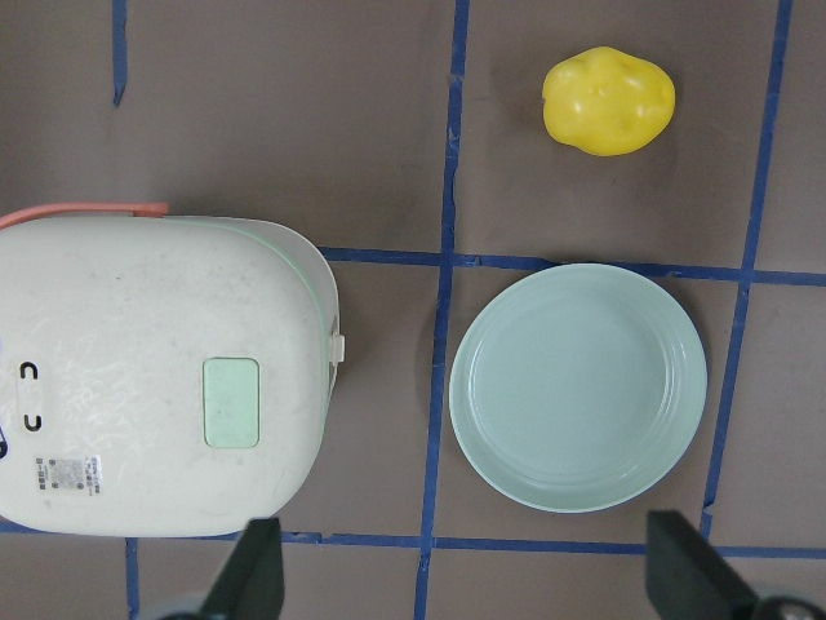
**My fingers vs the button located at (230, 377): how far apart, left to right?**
The lateral shift required before the jaws line up with the button located at (230, 377) is 10.1 cm left.

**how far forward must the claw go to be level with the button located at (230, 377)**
Along where the gripper points, the separation between its tips and the button located at (230, 377) is 12.5 cm.

